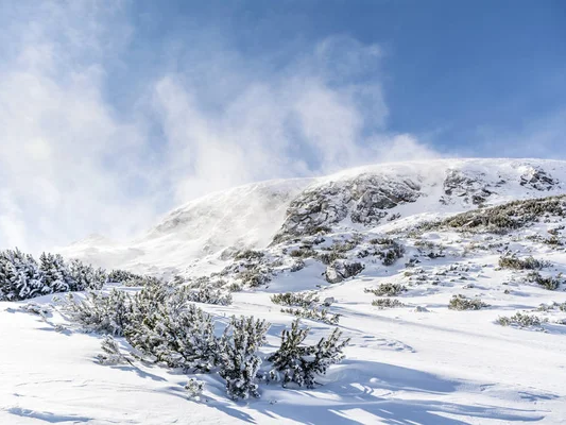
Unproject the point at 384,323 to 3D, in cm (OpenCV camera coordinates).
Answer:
(236, 257, 790)

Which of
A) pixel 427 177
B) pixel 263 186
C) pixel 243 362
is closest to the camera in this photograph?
pixel 243 362

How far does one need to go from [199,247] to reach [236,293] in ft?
97.6

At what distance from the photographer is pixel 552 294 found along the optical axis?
33.0 ft

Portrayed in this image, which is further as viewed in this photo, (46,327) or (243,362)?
(46,327)

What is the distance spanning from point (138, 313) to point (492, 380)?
4.37m

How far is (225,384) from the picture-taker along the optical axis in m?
3.26

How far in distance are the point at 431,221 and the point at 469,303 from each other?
19.4 m

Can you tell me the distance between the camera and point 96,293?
18.9 feet

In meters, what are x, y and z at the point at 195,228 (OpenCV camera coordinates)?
(-14.05, 2.67, 54.27)

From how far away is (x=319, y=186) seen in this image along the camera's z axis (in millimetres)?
49014

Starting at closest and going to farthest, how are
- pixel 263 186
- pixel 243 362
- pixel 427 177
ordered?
pixel 243 362 → pixel 427 177 → pixel 263 186

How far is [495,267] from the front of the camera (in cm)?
1311

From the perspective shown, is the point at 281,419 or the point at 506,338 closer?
the point at 281,419

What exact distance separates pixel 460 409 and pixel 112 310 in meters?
4.95

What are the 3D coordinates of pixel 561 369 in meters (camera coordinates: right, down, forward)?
(3.65, 2.06, 4.54)

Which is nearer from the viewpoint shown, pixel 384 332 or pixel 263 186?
pixel 384 332

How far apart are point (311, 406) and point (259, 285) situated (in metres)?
12.8

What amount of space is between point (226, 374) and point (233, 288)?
12.7m

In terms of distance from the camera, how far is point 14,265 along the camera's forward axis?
30.1 ft

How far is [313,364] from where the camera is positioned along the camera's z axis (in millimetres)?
3633

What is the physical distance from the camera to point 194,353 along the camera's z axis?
3.55 meters

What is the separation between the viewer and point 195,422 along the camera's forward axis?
93.7 inches
